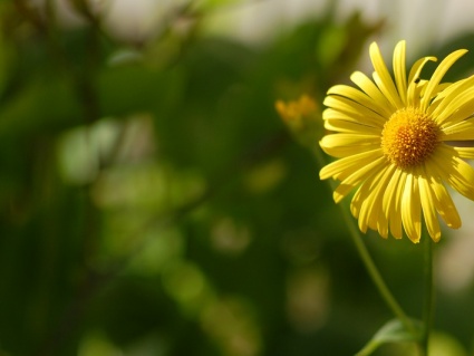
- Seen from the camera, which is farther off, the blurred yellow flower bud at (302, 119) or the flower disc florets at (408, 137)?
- the blurred yellow flower bud
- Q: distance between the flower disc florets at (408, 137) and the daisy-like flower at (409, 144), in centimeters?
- 0.4 centimeters
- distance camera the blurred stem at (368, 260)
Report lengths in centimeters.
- 37.7 centimeters
